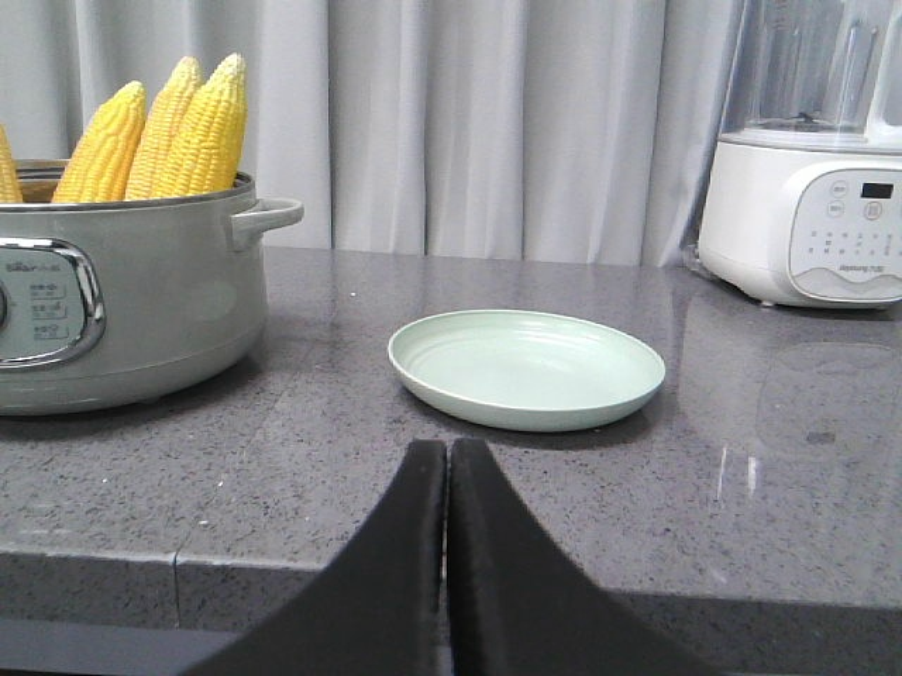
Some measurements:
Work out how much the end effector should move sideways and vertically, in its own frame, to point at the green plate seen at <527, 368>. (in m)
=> right by 0.057m, then down by 0.155m
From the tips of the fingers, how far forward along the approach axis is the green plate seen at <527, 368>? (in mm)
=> 381mm
